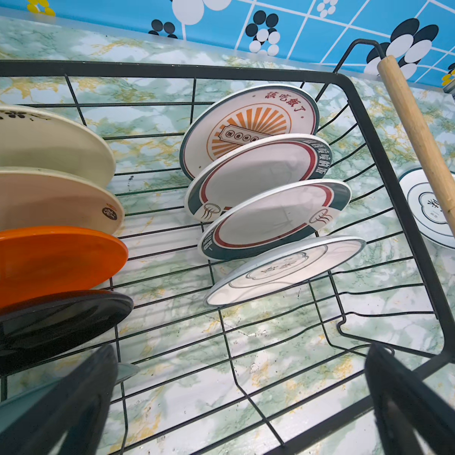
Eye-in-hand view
> If only the right half of the picture were kept, would the part of the dish rack located at [316, 433] be cropped out?
1: yes
2: no
2
> Which way should the camera pan to push the dish rack located at [316, 433] further from the centre of the view, left or right?
1: left
2: right
1
